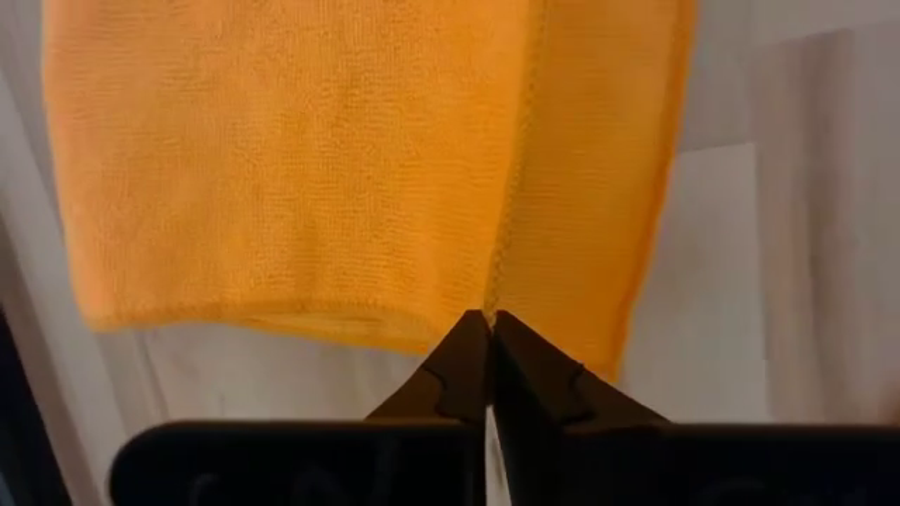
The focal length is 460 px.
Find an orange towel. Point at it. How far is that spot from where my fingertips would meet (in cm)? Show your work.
Where the fingertips would meet: pixel (495, 337), depth ≈ 11.0 cm
Orange towel: pixel (355, 167), depth ≈ 14.1 cm
Ahead = object depth - fingertip depth = 14.1 - 11.0 = 3.1 cm
Right of the fingertips ≈ -4.1 cm
Down from the fingertips ≈ -4.7 cm
Straight-line distance = √(ahead² + right² + down²) = √(3.1² + (-4.1)² + (-4.7)²) = 7.0 cm
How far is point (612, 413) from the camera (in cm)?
6.0
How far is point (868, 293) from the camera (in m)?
0.133
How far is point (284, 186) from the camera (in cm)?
14.5
